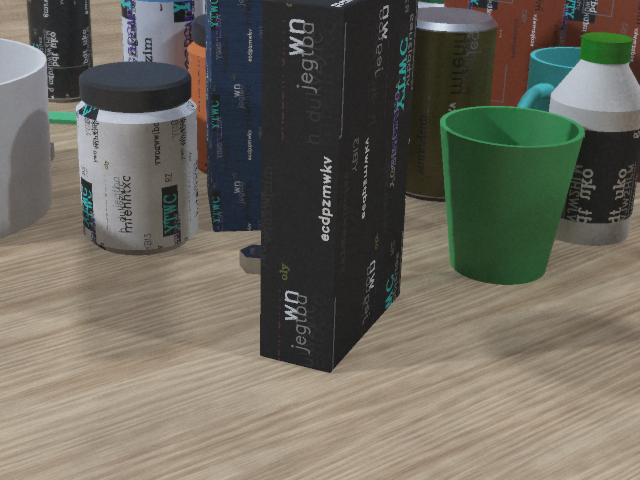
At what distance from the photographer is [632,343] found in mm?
555

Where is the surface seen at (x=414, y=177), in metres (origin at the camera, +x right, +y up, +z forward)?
(0.064, 0.043, 0.733)

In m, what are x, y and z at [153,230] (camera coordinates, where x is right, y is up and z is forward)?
(-0.097, 0.006, 0.630)

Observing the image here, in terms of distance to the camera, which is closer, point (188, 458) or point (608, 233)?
point (188, 458)

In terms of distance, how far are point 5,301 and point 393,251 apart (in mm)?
210

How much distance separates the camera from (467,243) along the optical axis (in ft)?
2.013

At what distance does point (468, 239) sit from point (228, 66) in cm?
17.4

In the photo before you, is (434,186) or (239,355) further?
(434,186)

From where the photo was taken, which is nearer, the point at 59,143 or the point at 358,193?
the point at 358,193

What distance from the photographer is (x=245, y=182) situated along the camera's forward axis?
667 millimetres

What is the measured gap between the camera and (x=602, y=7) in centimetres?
76.1

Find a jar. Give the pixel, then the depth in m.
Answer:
(137, 157), 0.610 m

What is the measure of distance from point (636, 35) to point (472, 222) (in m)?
0.243

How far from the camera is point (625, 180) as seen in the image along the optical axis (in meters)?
0.662

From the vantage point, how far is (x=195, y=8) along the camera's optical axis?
785 millimetres

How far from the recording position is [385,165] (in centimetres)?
53.6

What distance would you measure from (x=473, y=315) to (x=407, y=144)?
0.099 metres

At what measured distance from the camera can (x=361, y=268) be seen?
53.0 centimetres
